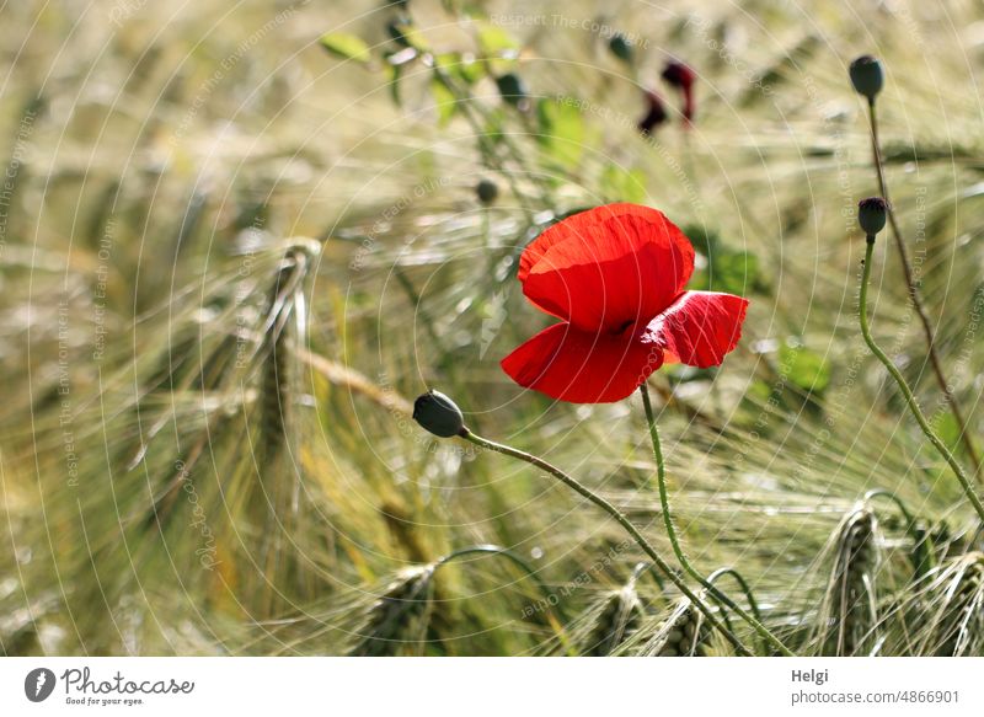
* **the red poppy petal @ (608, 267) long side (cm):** 5
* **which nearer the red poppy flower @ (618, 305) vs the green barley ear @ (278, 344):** red poppy flower
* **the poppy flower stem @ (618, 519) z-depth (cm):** 50
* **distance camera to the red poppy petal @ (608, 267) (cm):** 50
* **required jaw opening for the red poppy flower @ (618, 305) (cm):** 7
